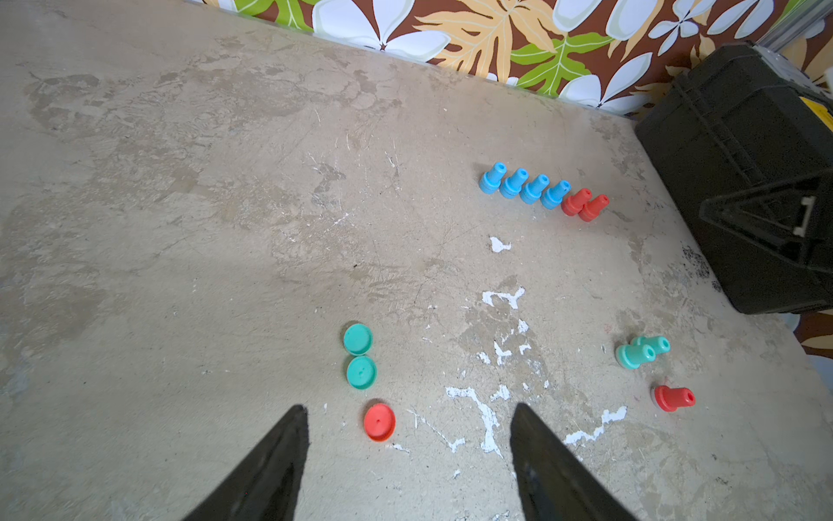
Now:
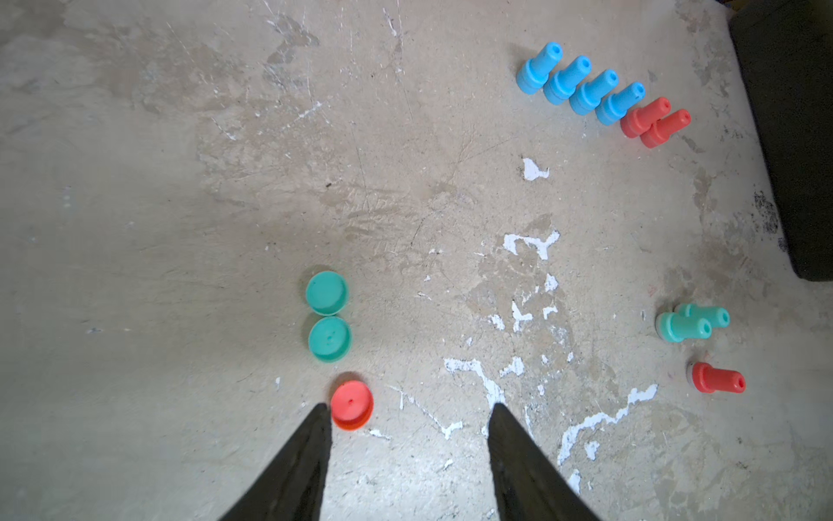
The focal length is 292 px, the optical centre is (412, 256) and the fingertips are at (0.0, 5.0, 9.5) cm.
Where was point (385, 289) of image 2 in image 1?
[398, 336]
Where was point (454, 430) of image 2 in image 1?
[459, 445]
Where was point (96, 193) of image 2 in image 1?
[211, 281]
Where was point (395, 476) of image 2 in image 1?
[416, 483]
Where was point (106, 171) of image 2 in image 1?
[217, 268]
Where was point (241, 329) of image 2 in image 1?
[300, 368]
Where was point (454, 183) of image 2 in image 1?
[441, 258]
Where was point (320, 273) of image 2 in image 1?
[352, 325]
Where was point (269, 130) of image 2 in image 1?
[315, 233]
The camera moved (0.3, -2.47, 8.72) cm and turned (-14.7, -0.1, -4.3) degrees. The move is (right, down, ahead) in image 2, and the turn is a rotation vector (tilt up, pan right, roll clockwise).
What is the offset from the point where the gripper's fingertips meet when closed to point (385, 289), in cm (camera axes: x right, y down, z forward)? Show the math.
Match in image 1: (398, 336)
Lens distortion: small, but non-square pixels can throw off triangulation
Depth ~ 20.5 cm
Right of the camera = (x - centre x) * depth / focal length = (385 - 412) * 20.5 / 292 = -1.9 cm
Down from the camera = (y - centre y) * depth / focal length = (289 - 256) * 20.5 / 292 = 2.3 cm
From the fingertips = (right, down, depth) - fingertips = (-1.9, 2.3, 20.5) - (0.0, 5.0, 9.5) = (-1.9, -2.7, 11.0) cm
Between the fingers? no
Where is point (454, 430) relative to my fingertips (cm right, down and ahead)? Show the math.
Match in image 1: (459, 445)
Lens distortion: small
Without the rotation = (459, 445) rotated by (14.7, 0.1, 4.3) degrees = (444, 355)
Shift in y = 355 - 430 = -75 px
Pixels from centre = 355 - 256 = 99 px
Depth = (focal length * move down - pixels from centre * move ahead) / shift = (292 * (-2.47) - 99 * 8.72) / (-75) = (-721.24 - 863.28) / (-75) = -1584.52 / (-75) = 21.1 cm
Right of the camera ~ 3.0 cm
Down from the camera ~ 11.8 cm
From the fingertips = (right, down, depth) - fingertips = (3.0, 11.8, 21.1) - (0.0, 5.0, 9.5) = (3.0, 6.8, 11.6) cm
Between the fingers? no
